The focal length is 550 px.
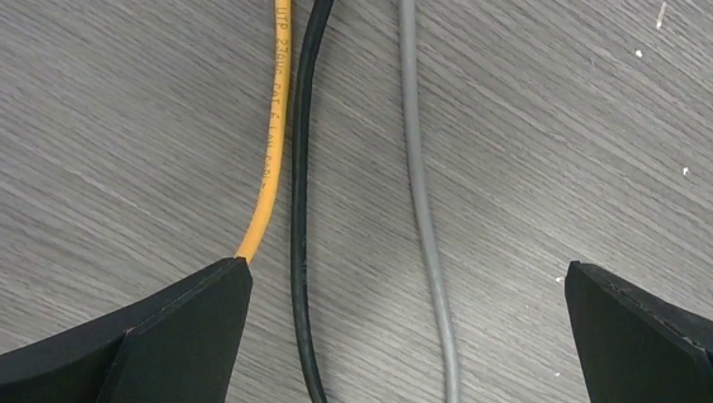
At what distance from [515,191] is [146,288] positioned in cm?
15.8

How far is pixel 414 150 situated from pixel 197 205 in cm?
9.0

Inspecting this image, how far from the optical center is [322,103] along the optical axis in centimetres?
22.1

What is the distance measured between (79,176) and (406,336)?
0.484 feet

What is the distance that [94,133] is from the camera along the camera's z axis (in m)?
0.224

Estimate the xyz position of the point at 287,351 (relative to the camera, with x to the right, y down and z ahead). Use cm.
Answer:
(-2.9, 6.5, 23.9)

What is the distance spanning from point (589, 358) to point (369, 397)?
13.5 centimetres

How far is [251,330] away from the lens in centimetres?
23.8

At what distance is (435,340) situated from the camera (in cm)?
23.9

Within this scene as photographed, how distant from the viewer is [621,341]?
10.6 centimetres

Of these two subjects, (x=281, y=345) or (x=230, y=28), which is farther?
(x=281, y=345)

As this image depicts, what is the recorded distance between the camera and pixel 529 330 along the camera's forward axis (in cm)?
23.7

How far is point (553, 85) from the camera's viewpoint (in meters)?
0.220

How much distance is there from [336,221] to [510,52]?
99 mm

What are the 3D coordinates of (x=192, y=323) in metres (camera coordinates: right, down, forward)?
(-0.034, 0.025, 0.118)

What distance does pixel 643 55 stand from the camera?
21.7cm

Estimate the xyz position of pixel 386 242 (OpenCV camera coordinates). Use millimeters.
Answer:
(13, 17, 231)

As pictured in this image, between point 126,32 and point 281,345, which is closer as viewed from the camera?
point 126,32

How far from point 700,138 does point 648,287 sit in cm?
6.9

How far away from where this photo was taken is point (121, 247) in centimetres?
23.2

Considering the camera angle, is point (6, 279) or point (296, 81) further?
point (6, 279)
